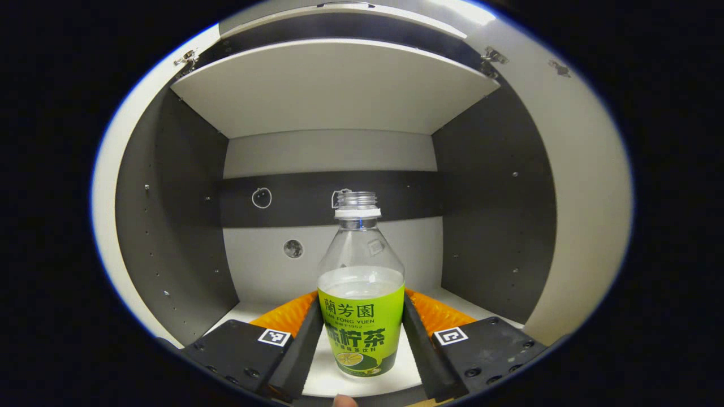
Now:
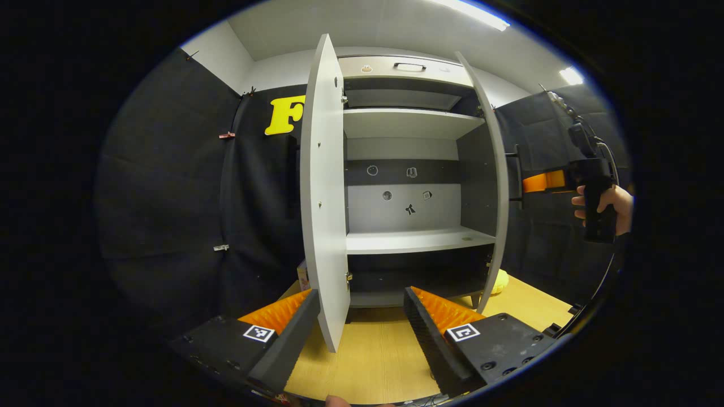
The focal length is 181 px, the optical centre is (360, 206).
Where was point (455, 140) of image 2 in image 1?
[430, 135]
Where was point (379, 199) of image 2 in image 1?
[279, 255]
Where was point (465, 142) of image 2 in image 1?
[452, 133]
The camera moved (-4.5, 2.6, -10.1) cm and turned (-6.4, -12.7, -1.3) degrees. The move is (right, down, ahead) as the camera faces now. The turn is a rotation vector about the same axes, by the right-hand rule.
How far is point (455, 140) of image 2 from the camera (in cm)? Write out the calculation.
Same point in image 1: (430, 135)
Lens distortion: too large to triangulate
Depth ≈ 19.1 cm
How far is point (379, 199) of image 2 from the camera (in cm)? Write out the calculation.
Same point in image 1: (279, 255)
Lens distortion: too large to triangulate
Depth ≈ 20.0 cm
